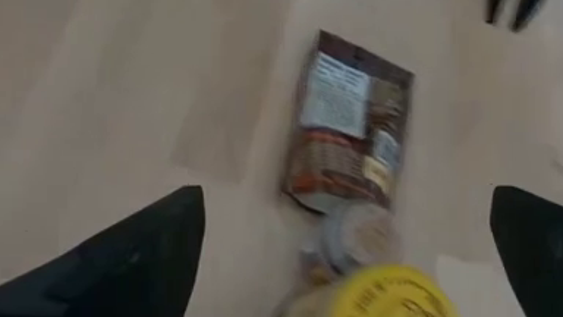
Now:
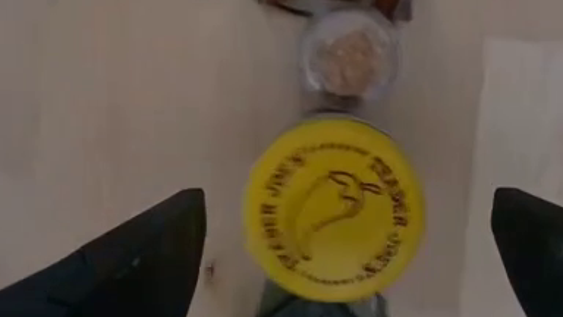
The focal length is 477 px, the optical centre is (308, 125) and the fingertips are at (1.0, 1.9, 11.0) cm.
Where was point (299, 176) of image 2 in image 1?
[382, 300]
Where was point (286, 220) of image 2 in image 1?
out of view
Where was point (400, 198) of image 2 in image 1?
out of view
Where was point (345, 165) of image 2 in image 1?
[411, 295]
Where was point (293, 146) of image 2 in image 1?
[374, 277]
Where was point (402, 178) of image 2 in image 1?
[447, 311]
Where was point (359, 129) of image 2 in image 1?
[417, 272]
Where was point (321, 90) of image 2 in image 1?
[341, 261]
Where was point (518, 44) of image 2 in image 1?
[460, 263]
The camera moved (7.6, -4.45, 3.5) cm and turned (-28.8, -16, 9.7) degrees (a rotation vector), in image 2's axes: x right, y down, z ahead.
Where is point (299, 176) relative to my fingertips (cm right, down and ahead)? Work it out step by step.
Match in image 1: (382, 300)
Lens distortion: small
With the camera's turn undone = (382, 300) rotated by (28.8, 16, -9.7) degrees = (533, 29)
Disparity in x = 533 - 299 = 234 px
Pixels from centre = 533 - 308 = 225 px
Depth = (focal length * move right - pixels from centre * move ahead) / disparity = (477 * 7.6 - 225 * 3.5) / 234 = (3625.2 - 787.5) / 234 = 2837.7 / 234 = 12.1 cm
Right of the camera = (x - centre x) * depth / focal length = (299 - 308) * 12.1 / 477 = -0.2 cm
Down from the camera = (y - centre y) * depth / focal length = (176 - 125) * 12.1 / 477 = 1.3 cm
Offset = (right, down, depth) - fingertips = (-0.2, 1.3, 12.1) - (1.0, 1.9, 11.0) = (-1.2, -0.6, 1.1) cm
Would the fingertips close on that exact spot? maybe
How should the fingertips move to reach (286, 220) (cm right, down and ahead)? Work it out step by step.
Match in image 1: out of view, so can't triangulate
Depth: about 12.3 cm
Right of the camera = (x - centre x) * depth / focal length = (286 - 308) * 12.3 / 477 = -0.6 cm
Down from the camera = (y - centre y) * depth / focal length = (220 - 125) * 12.3 / 477 = 2.4 cm
Offset = (right, down, depth) - fingertips = (-0.6, 2.4, 12.3) - (1.0, 1.9, 11.0) = (-1.6, 0.5, 1.3) cm
Would the fingertips close on that exact spot? maybe
